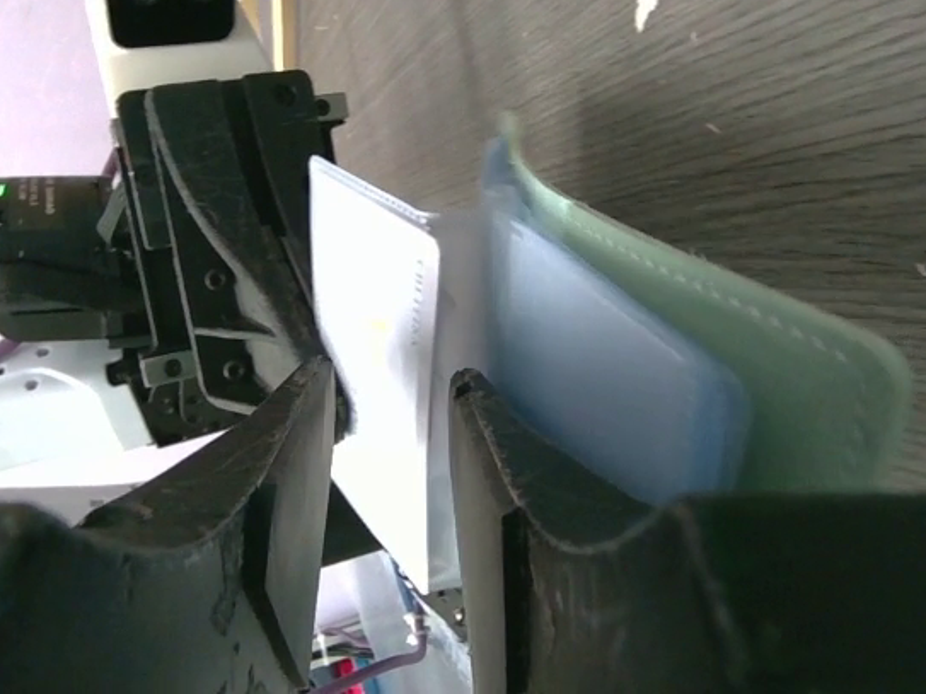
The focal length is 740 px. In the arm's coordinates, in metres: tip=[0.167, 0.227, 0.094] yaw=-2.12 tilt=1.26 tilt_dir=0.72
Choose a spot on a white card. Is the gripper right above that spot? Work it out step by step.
White card: pixel (381, 285)
Where the gripper would land: (737, 306)
Offset right in the picture ~ -0.013 m
Offset up in the picture ~ 0.015 m
Picture right, in the arm's axes = (cos(yaw), sin(yaw)) = (cos(-2.12), sin(-2.12)) = (-0.522, -0.853)
Picture up, in the arm's axes = (-sin(yaw), cos(yaw)) = (0.853, -0.522)
Move = offset right * picture right + offset up * picture up = -0.013 * (-0.522, -0.853) + 0.015 * (0.853, -0.522) = (0.020, 0.003) m
Target = tip + move = (0.167, 0.227) + (0.020, 0.003) = (0.187, 0.230) m
Length of the move = sqrt(0.020**2 + 0.003**2) = 0.02022 m
Lined up (within 0.02 m)? 0.02022 >= 0.02, so no
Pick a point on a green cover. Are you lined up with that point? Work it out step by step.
Green cover: pixel (807, 370)
Where the gripper would land: (737, 306)
Offset right in the picture ~ 0.061 m
Offset up in the picture ~ 0.042 m, ignoring height (the point only appears below the landing spot because of the viewpoint)
Picture right, in the arm's axes = (cos(yaw), sin(yaw)) = (cos(-2.12), sin(-2.12)) = (-0.522, -0.853)
Picture up, in the arm's axes = (-sin(yaw), cos(yaw)) = (0.853, -0.522)
Move = offset right * picture right + offset up * picture up = 0.061 * (-0.522, -0.853) + 0.042 * (0.853, -0.522) = (0.004, -0.074) m
Target = tip + move = (0.167, 0.227) + (0.004, -0.074) = (0.171, 0.153) m
Length of the move = sqrt(0.004**2 + (-0.074)**2) = 0.074 m
Lined up (within 0.02 m)? 0.074 >= 0.02, so no
